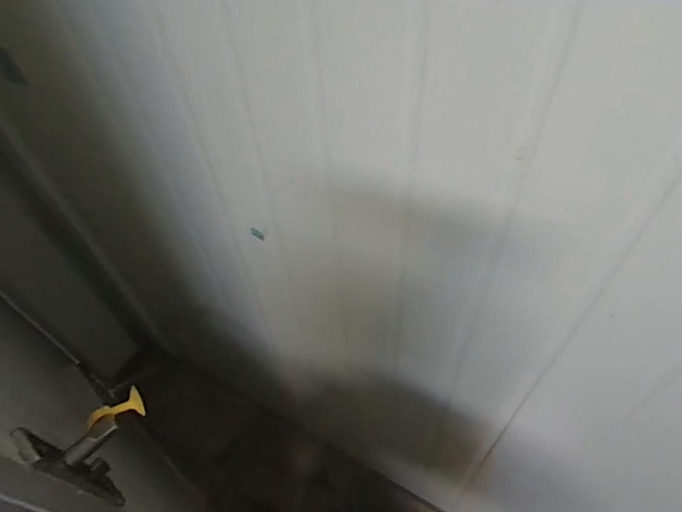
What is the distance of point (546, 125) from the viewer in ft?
1.108

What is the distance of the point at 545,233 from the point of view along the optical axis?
1.345 ft

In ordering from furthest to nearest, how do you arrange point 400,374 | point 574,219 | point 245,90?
point 400,374
point 245,90
point 574,219

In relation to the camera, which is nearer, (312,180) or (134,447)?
(312,180)

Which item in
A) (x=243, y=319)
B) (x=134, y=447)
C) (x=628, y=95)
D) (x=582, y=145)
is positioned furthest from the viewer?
(x=134, y=447)

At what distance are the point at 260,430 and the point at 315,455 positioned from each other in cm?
19.5

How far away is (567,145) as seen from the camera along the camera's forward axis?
0.343 m

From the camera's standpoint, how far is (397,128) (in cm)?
40.9

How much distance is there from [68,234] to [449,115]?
1198 millimetres

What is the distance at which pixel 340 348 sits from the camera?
2.657 ft

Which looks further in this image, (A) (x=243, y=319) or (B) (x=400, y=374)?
(A) (x=243, y=319)

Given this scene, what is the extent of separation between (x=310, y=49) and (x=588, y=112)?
23.9 centimetres

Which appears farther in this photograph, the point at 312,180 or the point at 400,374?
the point at 400,374

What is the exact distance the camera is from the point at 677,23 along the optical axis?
0.261m

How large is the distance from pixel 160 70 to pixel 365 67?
28.7 centimetres

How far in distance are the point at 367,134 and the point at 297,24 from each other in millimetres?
117

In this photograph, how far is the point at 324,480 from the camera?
1309mm

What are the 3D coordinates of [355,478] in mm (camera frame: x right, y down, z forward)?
(43, 668, 1297)

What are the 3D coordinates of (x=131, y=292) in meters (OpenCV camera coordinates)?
(-0.665, 0.116, 1.364)

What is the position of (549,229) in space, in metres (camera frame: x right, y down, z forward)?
(0.192, -0.025, 0.404)

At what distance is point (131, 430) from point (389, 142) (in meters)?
1.162

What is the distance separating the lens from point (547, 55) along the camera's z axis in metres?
0.305

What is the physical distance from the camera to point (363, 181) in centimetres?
48.4
